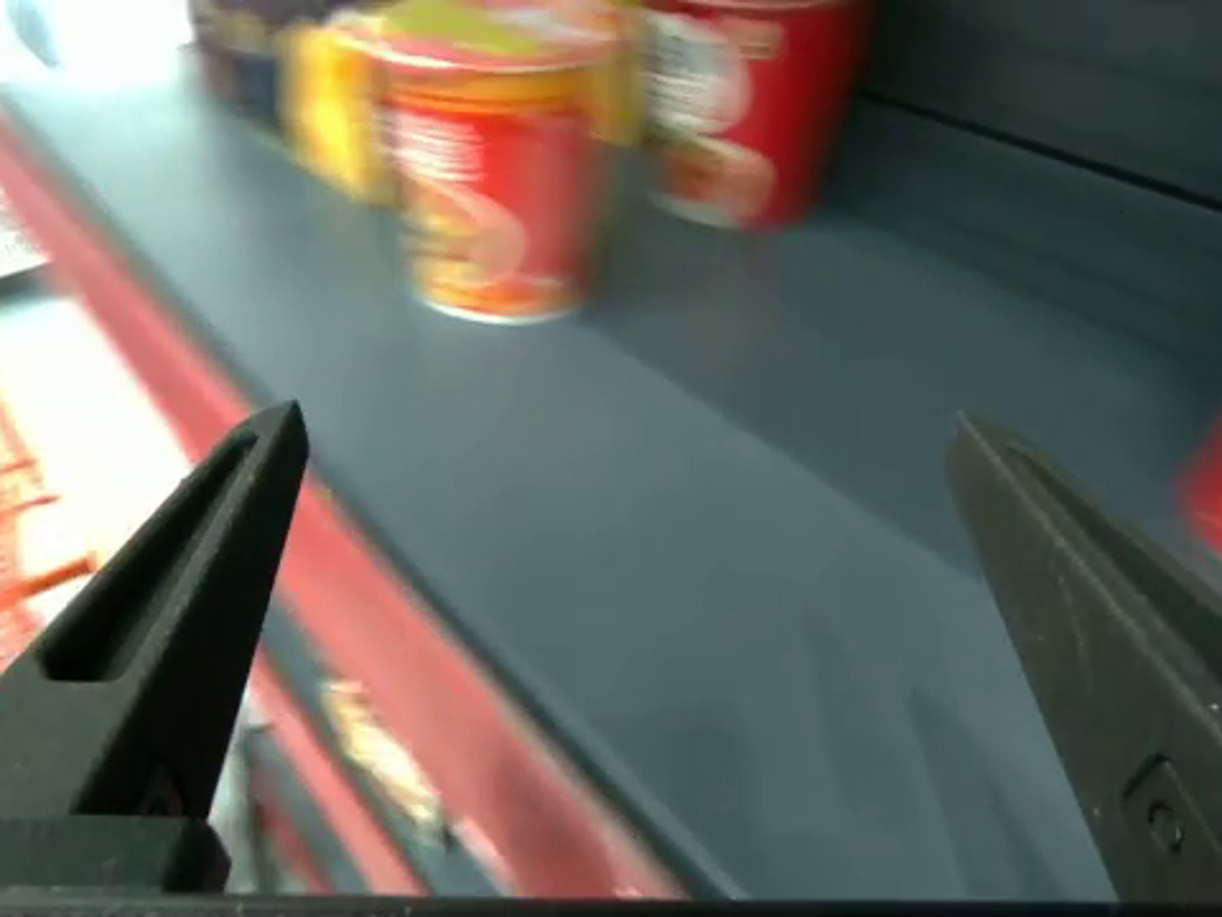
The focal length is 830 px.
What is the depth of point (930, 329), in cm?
34.0
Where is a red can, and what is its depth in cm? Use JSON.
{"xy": [754, 59], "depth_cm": 34.5}
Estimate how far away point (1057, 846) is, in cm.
19.8
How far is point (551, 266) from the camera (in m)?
0.33
